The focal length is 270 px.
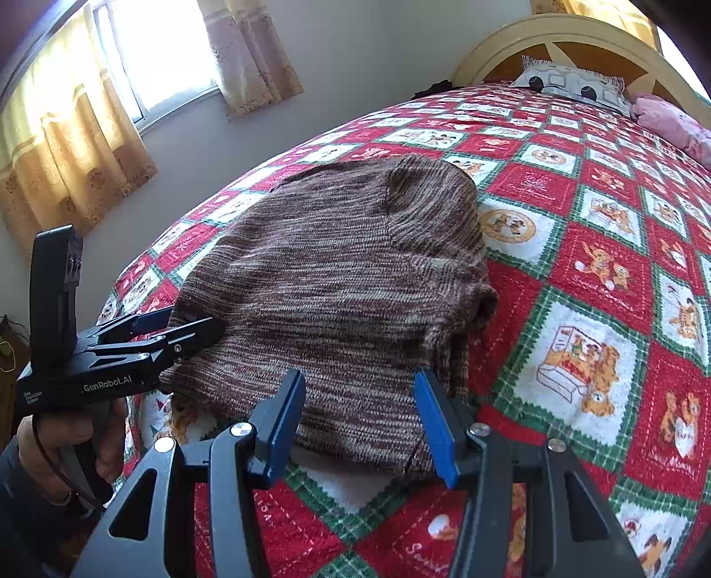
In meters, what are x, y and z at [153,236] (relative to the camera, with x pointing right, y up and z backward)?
(-0.952, 0.322, -0.978)

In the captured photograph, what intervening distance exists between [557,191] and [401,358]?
0.26 m

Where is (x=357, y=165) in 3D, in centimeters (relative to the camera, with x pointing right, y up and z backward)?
(-0.1, 13.7, -24.3)

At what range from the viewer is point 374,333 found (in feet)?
0.43

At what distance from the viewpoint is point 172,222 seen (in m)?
1.03

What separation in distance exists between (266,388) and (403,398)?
0.07 meters

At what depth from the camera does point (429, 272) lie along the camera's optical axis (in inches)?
5.48

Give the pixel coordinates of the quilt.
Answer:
[600, 276]

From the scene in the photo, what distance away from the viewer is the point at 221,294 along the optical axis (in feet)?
0.58

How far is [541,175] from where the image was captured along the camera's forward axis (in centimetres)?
23.7

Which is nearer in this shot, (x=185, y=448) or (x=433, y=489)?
(x=185, y=448)

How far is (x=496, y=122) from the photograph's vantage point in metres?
0.40

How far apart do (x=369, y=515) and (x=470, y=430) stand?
0.215 feet

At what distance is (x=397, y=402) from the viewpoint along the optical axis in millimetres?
113

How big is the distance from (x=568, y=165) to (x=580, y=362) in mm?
290

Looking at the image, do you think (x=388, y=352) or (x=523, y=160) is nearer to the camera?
(x=388, y=352)

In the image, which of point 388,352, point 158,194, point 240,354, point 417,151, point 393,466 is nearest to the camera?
point 393,466

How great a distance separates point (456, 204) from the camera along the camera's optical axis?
0.17 metres
